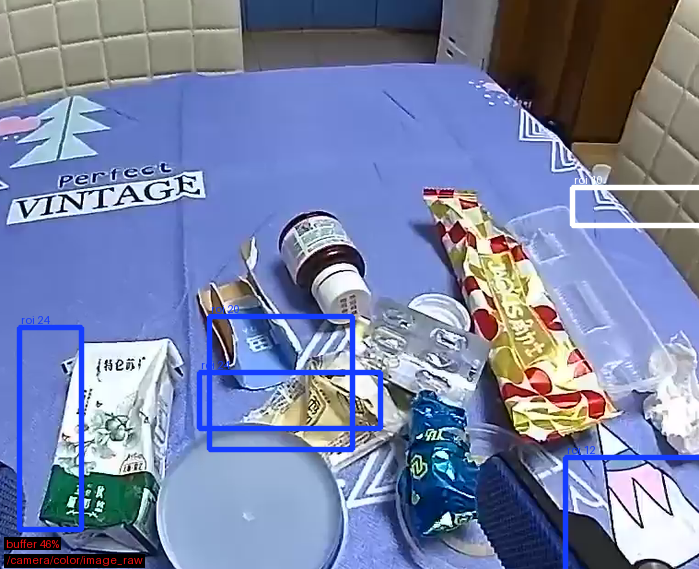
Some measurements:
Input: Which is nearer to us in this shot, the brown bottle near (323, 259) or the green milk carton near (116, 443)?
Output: the green milk carton
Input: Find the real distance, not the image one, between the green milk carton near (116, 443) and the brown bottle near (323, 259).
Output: about 16.3 cm
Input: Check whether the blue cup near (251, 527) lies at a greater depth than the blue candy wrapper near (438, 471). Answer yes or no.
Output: no
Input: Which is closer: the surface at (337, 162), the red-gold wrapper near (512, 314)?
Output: the red-gold wrapper near (512, 314)
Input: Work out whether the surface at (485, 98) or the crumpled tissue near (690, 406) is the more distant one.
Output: the surface at (485, 98)
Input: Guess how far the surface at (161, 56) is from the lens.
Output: about 72.7 cm
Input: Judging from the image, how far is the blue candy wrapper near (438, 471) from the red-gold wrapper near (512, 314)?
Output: about 14.5 cm
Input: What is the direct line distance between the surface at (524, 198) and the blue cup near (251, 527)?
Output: about 37.9 cm
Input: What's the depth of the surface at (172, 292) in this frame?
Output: about 36.3 cm
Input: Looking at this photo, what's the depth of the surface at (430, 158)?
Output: about 51.4 cm
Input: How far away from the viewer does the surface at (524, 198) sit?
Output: about 48.1 cm
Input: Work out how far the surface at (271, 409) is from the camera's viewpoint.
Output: about 29.4 cm
